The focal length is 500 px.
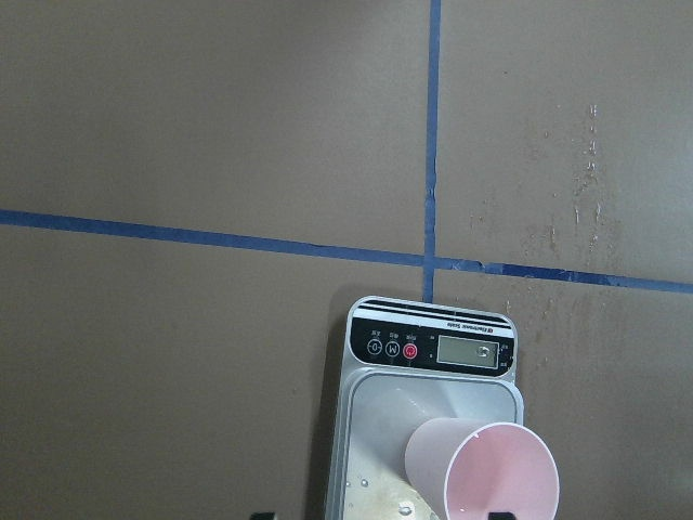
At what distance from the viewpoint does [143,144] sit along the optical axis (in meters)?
0.373

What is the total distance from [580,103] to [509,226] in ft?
0.503

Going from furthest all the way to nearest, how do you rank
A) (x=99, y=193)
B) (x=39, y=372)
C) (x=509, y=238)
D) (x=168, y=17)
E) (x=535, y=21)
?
(x=535, y=21)
(x=509, y=238)
(x=168, y=17)
(x=99, y=193)
(x=39, y=372)

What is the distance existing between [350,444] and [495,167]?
271 mm

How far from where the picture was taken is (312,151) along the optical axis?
409 millimetres

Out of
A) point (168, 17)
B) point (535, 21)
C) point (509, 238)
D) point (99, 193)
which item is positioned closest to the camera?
point (99, 193)

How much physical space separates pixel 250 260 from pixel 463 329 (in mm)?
179

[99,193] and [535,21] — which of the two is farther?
[535,21]

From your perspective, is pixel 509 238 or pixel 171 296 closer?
pixel 171 296

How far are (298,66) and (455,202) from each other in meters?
0.175

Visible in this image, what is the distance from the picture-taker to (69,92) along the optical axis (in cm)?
36.2

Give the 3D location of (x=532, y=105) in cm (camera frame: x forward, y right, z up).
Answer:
(47.5, 17.5, 14.8)

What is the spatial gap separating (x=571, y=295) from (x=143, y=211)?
1.225 ft

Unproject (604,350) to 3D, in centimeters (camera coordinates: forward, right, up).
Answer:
(46.6, 23.9, -8.1)

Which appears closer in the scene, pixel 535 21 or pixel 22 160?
pixel 22 160

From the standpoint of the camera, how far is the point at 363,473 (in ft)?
1.179

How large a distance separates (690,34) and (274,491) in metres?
0.623

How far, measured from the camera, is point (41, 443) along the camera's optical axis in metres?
0.333

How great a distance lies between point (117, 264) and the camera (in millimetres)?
358

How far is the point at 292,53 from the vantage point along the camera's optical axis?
41.4 centimetres

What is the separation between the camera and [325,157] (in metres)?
0.411

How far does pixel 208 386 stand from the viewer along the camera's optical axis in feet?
1.201

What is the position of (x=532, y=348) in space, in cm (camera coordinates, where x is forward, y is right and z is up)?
(44.6, 16.4, -7.5)
